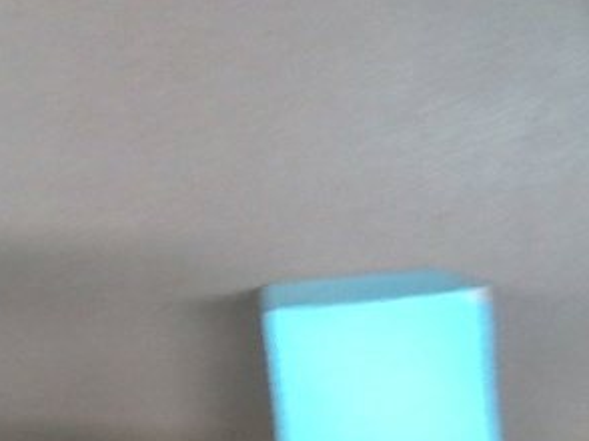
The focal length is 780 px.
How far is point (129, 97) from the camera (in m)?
0.269
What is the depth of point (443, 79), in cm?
26.4
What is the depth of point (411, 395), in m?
0.216
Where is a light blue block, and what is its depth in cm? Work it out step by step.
Pixel: (379, 361)
Endpoints: (273, 394), (494, 375)
Size in pixels = sqrt((494 - 273)^2 + (394 - 375)^2) = 222 px
Actual size: about 6.2 cm
Distance = focal length * actual size / size in pixels = 780 * 6.2 / 222 = 21.8 cm
